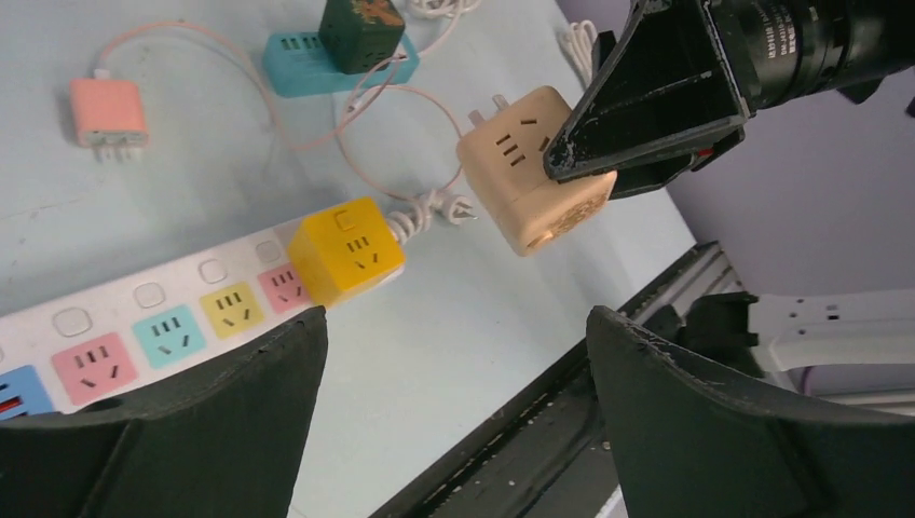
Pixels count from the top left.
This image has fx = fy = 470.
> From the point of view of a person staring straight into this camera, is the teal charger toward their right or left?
right
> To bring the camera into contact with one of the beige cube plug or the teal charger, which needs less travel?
the beige cube plug
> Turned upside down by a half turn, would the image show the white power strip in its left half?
no
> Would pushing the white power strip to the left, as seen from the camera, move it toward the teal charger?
no
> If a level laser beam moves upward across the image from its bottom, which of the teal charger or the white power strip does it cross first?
the white power strip
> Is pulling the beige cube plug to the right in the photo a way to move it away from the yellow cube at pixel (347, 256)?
yes
